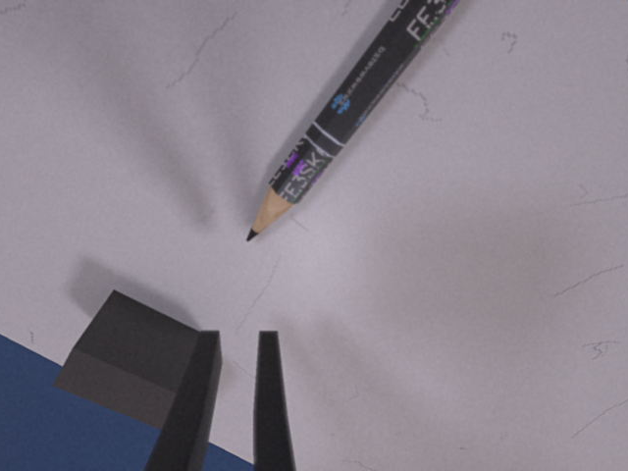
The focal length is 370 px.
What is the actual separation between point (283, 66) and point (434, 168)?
5.3 centimetres

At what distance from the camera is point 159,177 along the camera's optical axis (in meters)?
0.11

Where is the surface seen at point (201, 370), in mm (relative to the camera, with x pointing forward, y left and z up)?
(77, 24, -29)

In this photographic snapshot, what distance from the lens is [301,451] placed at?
6.76 inches

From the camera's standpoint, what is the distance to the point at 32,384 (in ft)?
0.47

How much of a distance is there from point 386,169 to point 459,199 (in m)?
0.03

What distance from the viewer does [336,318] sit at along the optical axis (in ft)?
0.45

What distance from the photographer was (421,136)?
0.360ft

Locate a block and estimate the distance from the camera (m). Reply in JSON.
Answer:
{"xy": [130, 360], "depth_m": 0.108}

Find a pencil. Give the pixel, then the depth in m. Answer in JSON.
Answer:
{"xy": [351, 104], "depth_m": 0.094}

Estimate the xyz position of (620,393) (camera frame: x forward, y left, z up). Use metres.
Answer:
(0.165, -0.125, -0.065)

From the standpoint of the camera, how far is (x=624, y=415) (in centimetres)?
17.1

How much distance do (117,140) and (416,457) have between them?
0.18m

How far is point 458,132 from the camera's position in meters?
0.11

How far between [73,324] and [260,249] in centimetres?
7.8

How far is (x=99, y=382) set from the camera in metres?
0.11
